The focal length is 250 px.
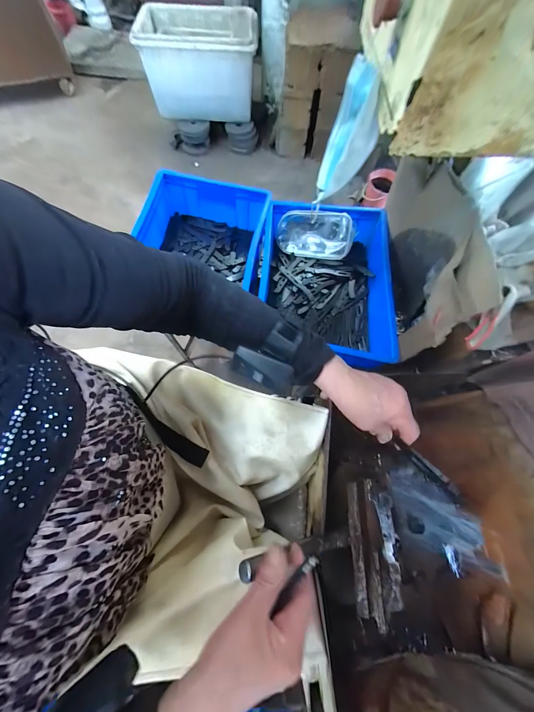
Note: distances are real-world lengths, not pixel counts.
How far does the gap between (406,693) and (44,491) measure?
1.736ft

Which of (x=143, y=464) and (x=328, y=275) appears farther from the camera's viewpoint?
(x=328, y=275)

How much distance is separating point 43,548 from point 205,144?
2.19 metres

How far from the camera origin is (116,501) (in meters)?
0.19

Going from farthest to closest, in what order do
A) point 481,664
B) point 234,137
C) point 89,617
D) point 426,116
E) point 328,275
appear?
1. point 234,137
2. point 328,275
3. point 481,664
4. point 426,116
5. point 89,617

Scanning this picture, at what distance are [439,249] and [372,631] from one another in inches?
27.45

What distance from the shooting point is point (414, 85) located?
0.25m

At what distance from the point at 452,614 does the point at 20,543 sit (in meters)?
0.57

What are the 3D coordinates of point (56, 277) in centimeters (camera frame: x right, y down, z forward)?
(-13.6, -5.0, 15.9)

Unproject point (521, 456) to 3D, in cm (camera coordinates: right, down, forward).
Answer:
(31.1, 12.3, 30.1)

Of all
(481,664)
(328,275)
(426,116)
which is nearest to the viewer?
(426,116)

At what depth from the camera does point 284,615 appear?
0.22 metres

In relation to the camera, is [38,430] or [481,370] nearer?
[38,430]

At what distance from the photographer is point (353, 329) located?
62.0 centimetres

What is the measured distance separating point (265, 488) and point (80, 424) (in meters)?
0.31

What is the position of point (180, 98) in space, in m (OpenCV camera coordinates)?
(-0.537, -1.593, 1.523)

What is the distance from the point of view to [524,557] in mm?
290

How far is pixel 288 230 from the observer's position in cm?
68.6

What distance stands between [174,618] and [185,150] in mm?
2293

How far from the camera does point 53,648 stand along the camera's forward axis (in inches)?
5.91

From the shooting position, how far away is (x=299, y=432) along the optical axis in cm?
36.3

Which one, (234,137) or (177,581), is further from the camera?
(234,137)

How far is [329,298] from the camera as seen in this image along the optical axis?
0.64 m
